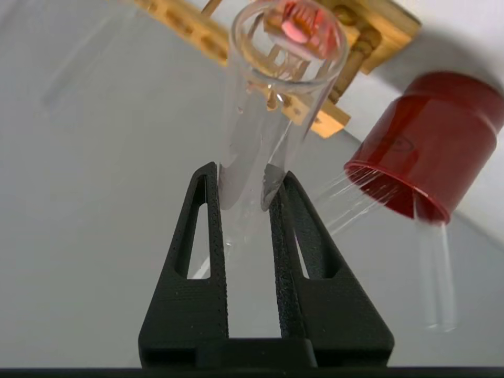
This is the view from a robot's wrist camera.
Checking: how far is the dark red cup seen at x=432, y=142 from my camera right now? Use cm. 22.4
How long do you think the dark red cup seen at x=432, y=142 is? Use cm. 11.4
